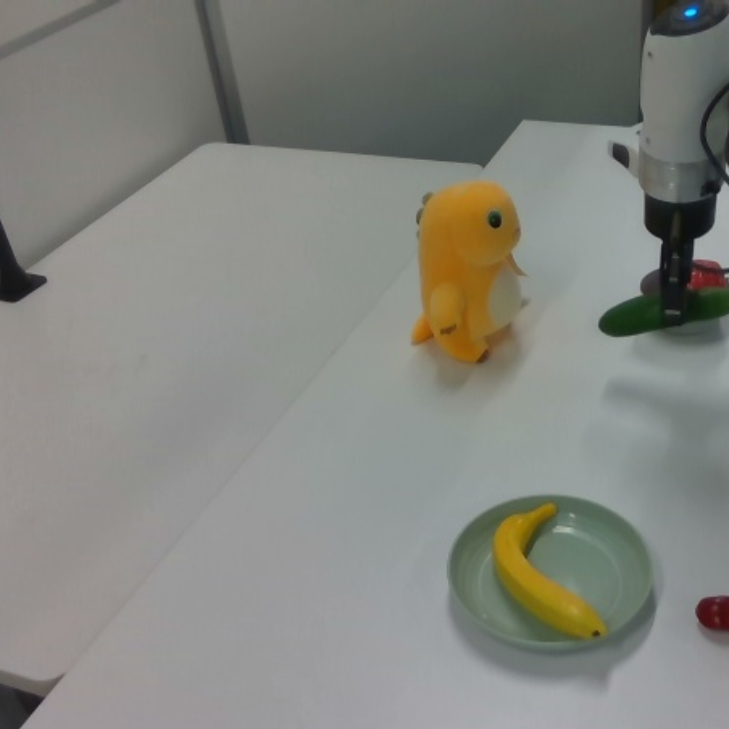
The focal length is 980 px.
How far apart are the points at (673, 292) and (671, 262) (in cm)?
3.3
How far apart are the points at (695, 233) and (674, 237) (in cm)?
2.2
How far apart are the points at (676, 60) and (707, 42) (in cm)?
3.0
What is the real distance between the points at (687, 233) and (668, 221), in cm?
2.4
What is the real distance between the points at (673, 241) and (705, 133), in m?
0.13
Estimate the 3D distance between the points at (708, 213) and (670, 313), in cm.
13.5
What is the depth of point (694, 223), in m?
1.02
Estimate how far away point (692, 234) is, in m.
1.03
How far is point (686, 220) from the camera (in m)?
1.02
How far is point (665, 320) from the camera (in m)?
1.13
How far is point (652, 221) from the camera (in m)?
1.04
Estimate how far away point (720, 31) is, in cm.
87.8
